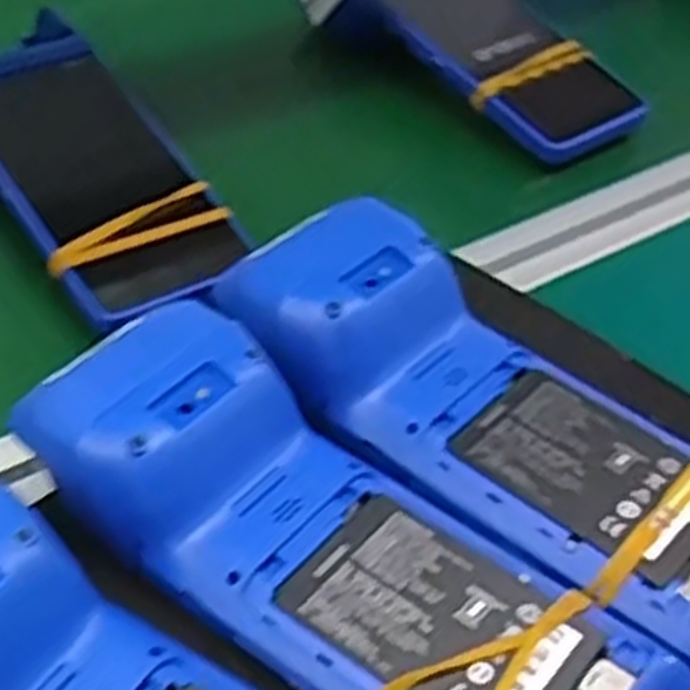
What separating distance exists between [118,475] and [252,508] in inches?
1.78

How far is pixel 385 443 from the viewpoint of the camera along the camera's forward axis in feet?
1.289

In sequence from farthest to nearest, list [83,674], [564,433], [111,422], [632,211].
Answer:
[632,211]
[564,433]
[111,422]
[83,674]

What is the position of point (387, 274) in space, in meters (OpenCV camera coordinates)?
(0.016, -0.026, 0.412)

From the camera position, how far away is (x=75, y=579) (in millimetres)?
322

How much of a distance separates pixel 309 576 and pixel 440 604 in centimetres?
4.2

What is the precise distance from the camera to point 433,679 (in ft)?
1.044

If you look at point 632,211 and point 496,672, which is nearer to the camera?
point 496,672

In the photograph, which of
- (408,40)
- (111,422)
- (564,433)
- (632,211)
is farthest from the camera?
(408,40)

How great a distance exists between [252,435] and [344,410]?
48 millimetres

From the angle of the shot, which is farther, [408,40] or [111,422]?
[408,40]

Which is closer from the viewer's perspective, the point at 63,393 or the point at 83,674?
the point at 83,674

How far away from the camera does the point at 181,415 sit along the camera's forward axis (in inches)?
13.91

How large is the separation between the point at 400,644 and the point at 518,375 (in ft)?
0.430

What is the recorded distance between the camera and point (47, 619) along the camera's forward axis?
12.19 inches

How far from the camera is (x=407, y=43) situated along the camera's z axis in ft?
2.039

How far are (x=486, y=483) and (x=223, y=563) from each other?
0.313 ft

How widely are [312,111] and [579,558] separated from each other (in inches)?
16.63

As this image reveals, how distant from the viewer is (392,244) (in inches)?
16.55

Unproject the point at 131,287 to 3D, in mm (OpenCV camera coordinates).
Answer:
(-154, -41, 807)

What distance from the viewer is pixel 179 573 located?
347mm

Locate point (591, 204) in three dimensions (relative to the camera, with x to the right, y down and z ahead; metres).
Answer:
(0.117, -0.066, 0.530)

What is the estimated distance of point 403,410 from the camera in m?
0.399
